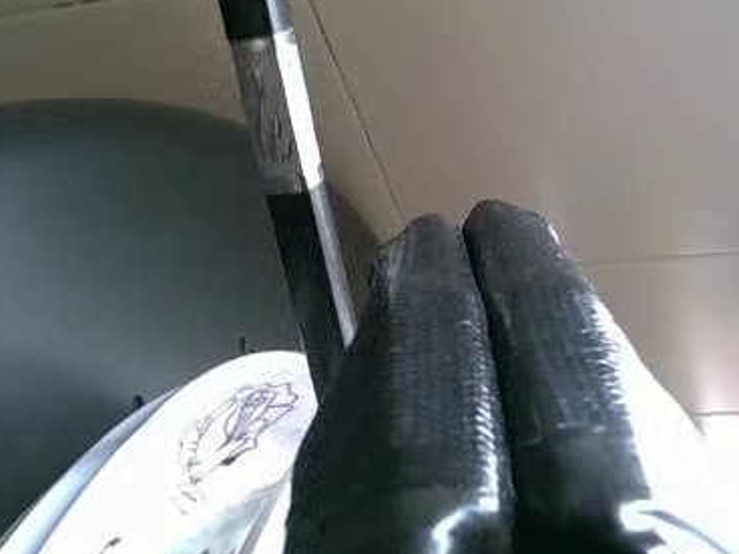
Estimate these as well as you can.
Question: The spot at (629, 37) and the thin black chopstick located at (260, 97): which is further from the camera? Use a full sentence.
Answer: Checking the spot at (629, 37) against the thin black chopstick located at (260, 97), the farther from the camera turns out to be the spot at (629, 37).

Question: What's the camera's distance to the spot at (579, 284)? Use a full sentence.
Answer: The estimated depth of the spot at (579, 284) from the camera is 0.073 m.

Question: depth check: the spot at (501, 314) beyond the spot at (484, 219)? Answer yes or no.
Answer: No.

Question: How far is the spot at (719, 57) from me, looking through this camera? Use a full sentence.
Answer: Relative to the camera, the spot at (719, 57) sits at a depth of 0.288 m.

